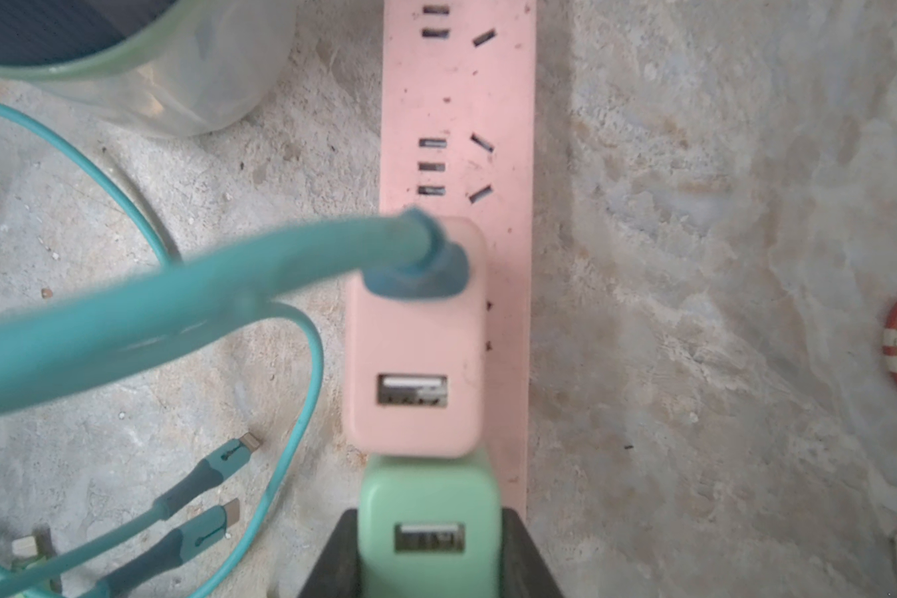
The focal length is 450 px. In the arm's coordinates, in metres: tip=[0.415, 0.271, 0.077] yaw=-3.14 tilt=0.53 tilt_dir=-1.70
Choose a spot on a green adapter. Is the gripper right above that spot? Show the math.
Green adapter: at (430, 506)
Where the gripper would land: (428, 530)
Offset right in the picture ≈ -0.001 m
Offset up in the picture ≈ 0.011 m
Picture right, in the arm's axes = (cos(yaw), sin(yaw)) = (cos(-3.14), sin(-3.14)) = (-1.000, -0.002)
Picture up, in the arm's axes = (-sin(yaw), cos(yaw)) = (0.002, -1.000)
Move = offset right × picture right + offset up × picture up = -0.001 × (-1.000, -0.002) + 0.011 × (0.002, -1.000) = (0.001, -0.011) m
Goal = tip + move = (0.415, 0.271) + (0.001, -0.011) = (0.416, 0.260) m
Distance to move = √(0.001² + (-0.011)²) = 0.011 m
Lined up (within 0.02 m)? 0.011 < 0.02, so yes
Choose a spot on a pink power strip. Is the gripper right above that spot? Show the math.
Pink power strip: at (457, 132)
Where the gripper would land: (428, 530)
Offset right in the picture ≈ 0.009 m
Offset up in the picture ≈ 0.091 m
Picture right, in the arm's axes = (cos(yaw), sin(yaw)) = (cos(-3.14), sin(-3.14)) = (-1.000, -0.002)
Picture up, in the arm's axes = (-sin(yaw), cos(yaw)) = (0.002, -1.000)
Move = offset right × picture right + offset up × picture up = 0.009 × (-1.000, -0.002) + 0.091 × (0.002, -1.000) = (-0.009, -0.091) m
Goal = tip + move = (0.415, 0.271) + (-0.009, -0.091) = (0.406, 0.180) m
Distance to move = √((-0.009)² + (-0.091)²) = 0.091 m
Lined up (within 0.02 m)? 0.091 ≥ 0.02, so no
